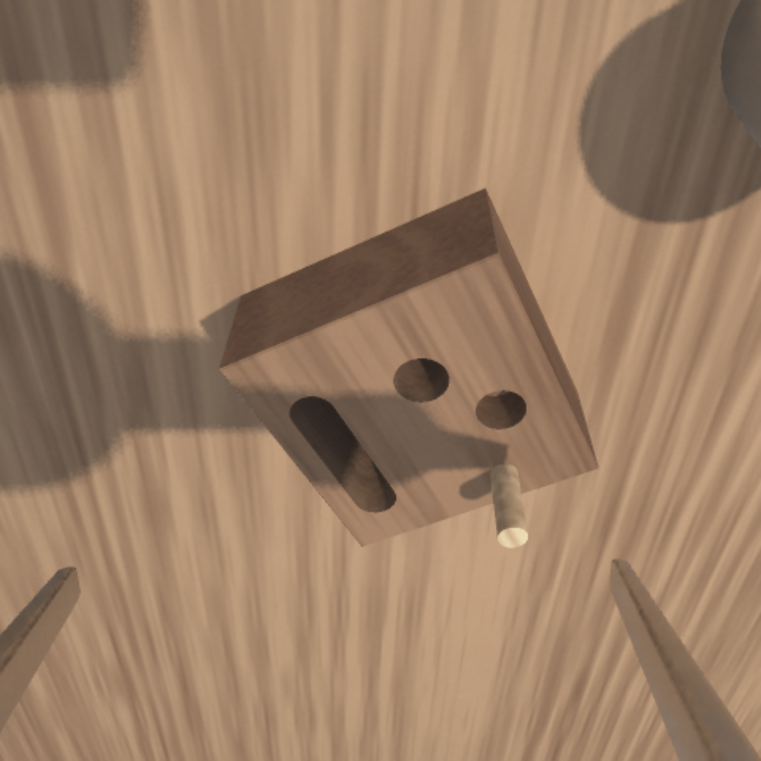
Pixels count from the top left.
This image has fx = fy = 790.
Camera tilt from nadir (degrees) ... 38
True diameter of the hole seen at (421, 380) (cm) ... 1.3
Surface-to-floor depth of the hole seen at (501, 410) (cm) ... 1.2
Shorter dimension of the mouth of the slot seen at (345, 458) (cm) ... 1.1
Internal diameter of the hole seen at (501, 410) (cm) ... 1.2
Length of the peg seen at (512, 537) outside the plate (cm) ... 2.0
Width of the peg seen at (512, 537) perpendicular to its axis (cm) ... 0.7
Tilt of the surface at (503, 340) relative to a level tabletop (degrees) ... 0
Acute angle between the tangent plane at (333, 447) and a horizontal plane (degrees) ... 90
